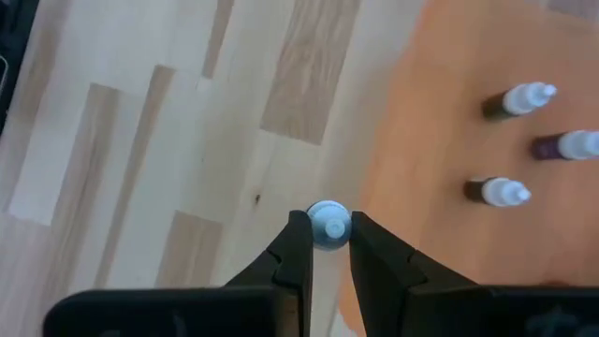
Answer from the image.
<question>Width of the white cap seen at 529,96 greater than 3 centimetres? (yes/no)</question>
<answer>No</answer>
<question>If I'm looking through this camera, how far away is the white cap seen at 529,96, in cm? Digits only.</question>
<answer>17.5</answer>
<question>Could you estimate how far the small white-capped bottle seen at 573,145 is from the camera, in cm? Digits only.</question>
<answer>18.3</answer>
